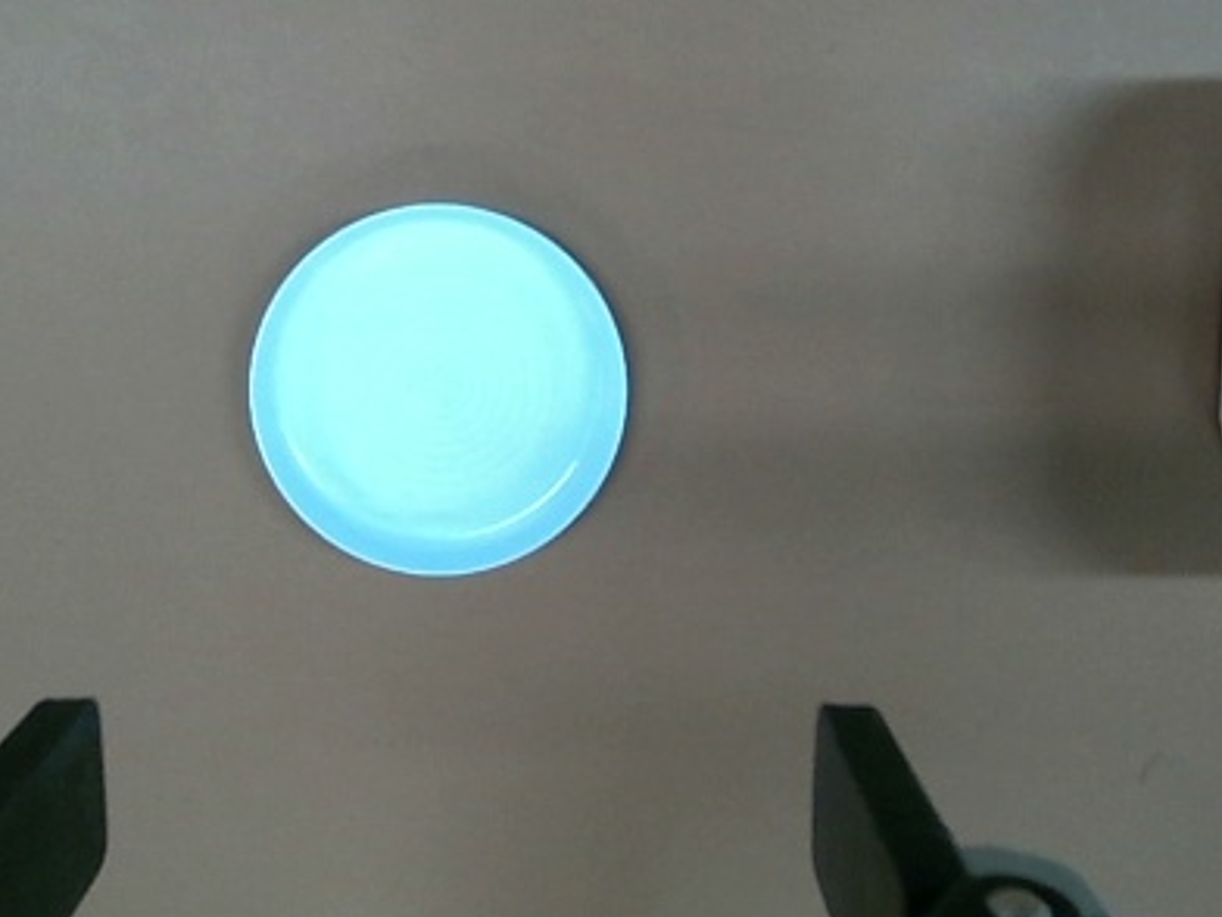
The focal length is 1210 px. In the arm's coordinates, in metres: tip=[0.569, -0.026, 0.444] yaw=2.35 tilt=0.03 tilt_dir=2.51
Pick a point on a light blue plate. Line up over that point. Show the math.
Light blue plate: pixel (437, 388)
Spot straight below the gripper: (486, 366)
Error right in the picture ≈ -0.025 m
Error up in the picture ≈ -0.011 m
Picture right, in the arm's axes = (cos(yaw), sin(yaw)) = (cos(2.35), sin(2.35)) = (-0.703, 0.711)
Picture up, in the arm's axes = (-sin(yaw), cos(yaw)) = (-0.711, -0.703)
Move = error right × picture right + error up × picture up = -0.025 × (-0.703, 0.711) + (-0.011) × (-0.711, -0.703) = (0.025, -0.010) m
Goal = tip + move = (0.569, -0.026) + (0.025, -0.010) = (0.594, -0.036) m
Length of the move = √(0.025² + (-0.010)²) = 0.027 m
Lined up to begin with (within 0.02 m)? 0.027 ≥ 0.02, so no
